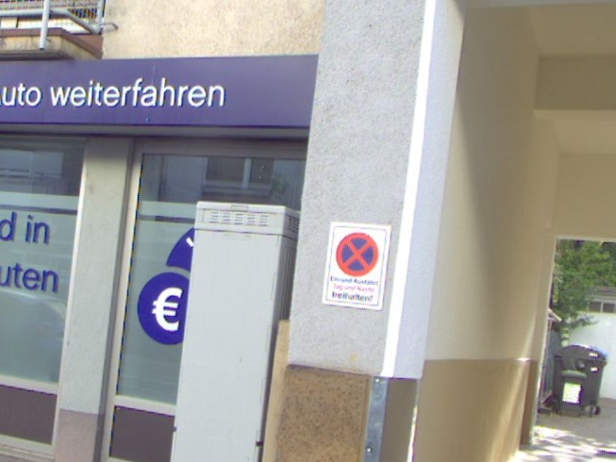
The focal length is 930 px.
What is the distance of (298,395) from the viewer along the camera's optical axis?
15.6 ft

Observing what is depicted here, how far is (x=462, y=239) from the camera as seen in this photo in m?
6.26

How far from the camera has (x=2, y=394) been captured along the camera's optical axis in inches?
274

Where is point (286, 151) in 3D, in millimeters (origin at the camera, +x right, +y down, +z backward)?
(-166, -516, -6520)

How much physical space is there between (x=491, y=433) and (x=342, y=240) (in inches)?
194

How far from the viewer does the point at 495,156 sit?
294 inches

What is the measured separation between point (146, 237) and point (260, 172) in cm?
164

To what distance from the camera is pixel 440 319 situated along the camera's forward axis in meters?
5.54

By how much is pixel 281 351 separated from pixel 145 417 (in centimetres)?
215

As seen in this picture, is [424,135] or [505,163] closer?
[424,135]

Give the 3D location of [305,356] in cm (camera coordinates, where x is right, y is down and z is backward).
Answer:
(-2, 62, -480)

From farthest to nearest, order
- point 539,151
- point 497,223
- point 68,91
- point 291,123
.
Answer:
1. point 539,151
2. point 497,223
3. point 68,91
4. point 291,123

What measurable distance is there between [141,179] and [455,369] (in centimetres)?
254

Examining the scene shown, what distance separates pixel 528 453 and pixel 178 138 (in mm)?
8536

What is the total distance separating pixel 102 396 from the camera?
21.8 feet

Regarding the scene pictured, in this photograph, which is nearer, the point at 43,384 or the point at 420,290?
the point at 420,290

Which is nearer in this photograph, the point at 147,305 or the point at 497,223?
the point at 147,305

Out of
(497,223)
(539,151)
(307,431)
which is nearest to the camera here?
(307,431)

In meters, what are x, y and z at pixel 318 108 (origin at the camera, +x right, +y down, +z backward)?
(0.03, -0.60, -4.99)

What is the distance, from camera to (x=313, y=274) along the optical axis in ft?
15.8

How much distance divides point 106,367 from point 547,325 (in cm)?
948

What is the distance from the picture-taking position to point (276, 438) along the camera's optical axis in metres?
4.79

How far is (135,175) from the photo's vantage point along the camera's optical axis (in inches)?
269
